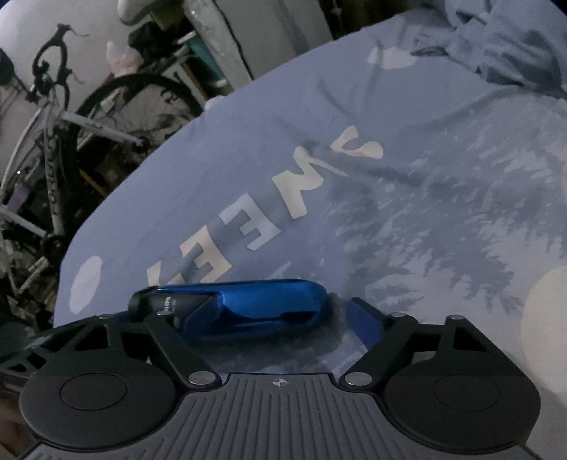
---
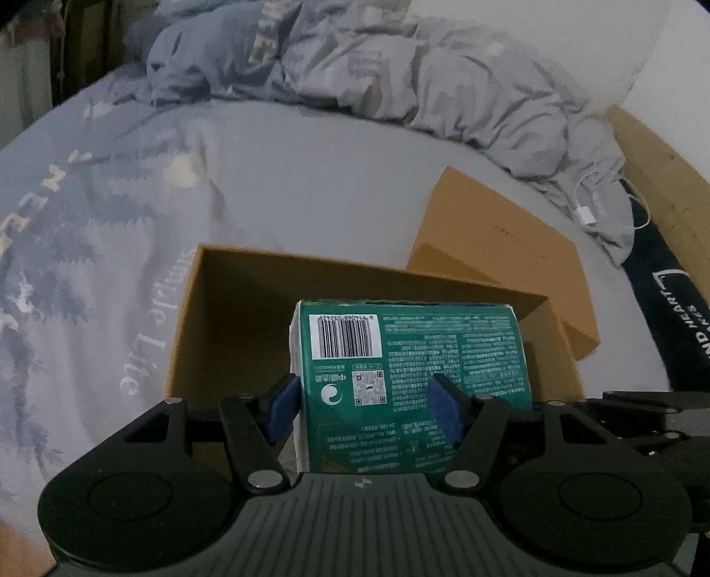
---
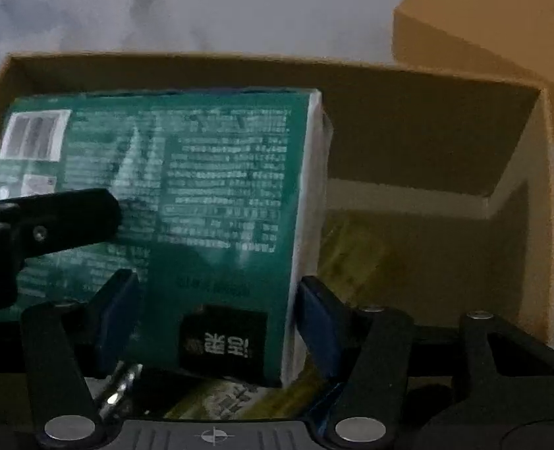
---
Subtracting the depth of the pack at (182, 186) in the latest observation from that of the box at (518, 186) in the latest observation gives 69 millimetres.
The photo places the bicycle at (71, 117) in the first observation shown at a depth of 638 millimetres.
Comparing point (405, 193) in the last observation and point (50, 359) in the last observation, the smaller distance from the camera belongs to point (50, 359) in the last observation.
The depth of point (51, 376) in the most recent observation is 68 millimetres.
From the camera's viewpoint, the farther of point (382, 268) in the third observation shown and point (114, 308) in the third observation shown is point (382, 268) in the third observation shown.
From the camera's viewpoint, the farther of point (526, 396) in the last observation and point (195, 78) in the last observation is point (195, 78) in the last observation.
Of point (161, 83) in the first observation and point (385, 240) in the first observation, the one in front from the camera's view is point (385, 240) in the first observation.
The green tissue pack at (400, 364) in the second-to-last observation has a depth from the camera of 147 millimetres.
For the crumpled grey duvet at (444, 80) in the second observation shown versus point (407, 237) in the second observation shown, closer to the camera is point (407, 237) in the second observation shown.
